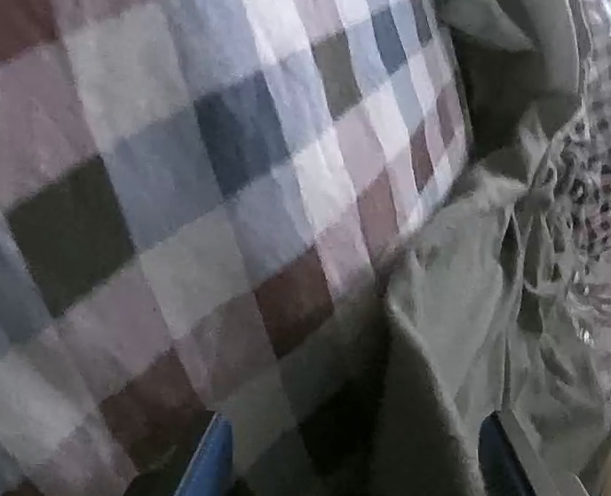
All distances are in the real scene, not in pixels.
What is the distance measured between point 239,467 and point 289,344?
0.129 feet

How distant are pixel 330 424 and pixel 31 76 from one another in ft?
0.450

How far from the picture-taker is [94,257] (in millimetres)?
112

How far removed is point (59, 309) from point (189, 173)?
0.141 ft

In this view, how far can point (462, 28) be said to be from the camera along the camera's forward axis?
0.957ft

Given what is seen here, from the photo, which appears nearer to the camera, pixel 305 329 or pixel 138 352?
pixel 138 352

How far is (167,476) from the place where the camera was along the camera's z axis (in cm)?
9.3

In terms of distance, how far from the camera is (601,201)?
3.294 feet

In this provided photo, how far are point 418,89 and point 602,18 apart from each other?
2.655 feet

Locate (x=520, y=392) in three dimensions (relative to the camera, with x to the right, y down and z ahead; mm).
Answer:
(152, 102, 358)

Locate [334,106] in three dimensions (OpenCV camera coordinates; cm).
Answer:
(0.8, -4.4, 16.5)

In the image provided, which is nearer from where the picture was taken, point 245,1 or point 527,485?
point 527,485

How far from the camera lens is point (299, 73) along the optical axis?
15.1 cm

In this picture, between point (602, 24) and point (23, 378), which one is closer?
point (23, 378)

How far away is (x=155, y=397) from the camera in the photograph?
0.128m

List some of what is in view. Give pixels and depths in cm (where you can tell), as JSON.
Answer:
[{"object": "grey-green garment", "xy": [451, 343]}, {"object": "checked bedspread", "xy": [77, 166], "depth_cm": 10.6}]

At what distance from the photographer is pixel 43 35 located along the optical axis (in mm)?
95

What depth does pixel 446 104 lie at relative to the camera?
261mm
